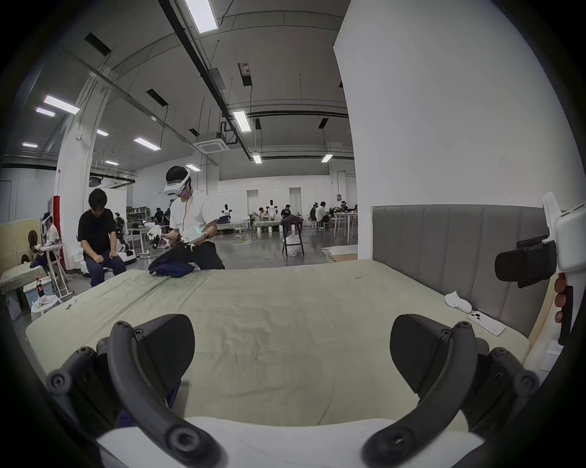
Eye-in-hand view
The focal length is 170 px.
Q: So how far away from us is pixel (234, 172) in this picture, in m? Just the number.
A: 7.83
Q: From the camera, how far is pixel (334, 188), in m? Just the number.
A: 8.12
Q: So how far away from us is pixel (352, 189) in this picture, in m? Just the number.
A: 8.21
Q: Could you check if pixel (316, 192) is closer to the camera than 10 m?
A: yes
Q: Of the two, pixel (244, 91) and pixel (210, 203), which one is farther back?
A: pixel (244, 91)
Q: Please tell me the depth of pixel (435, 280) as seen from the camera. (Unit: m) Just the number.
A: 0.59
